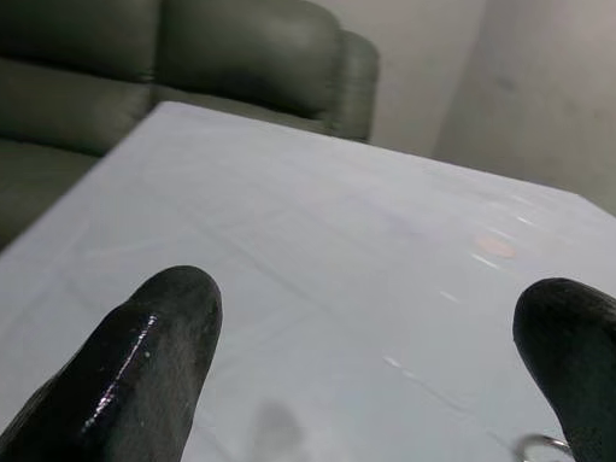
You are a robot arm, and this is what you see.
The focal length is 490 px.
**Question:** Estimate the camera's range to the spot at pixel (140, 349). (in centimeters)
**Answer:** 6.7 cm

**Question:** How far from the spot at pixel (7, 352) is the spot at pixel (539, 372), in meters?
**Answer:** 0.206 m

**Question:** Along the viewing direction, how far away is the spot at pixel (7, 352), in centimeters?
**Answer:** 20.6 cm

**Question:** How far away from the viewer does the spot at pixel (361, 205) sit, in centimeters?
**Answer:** 51.2 cm

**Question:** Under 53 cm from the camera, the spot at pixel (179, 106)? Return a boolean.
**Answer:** false

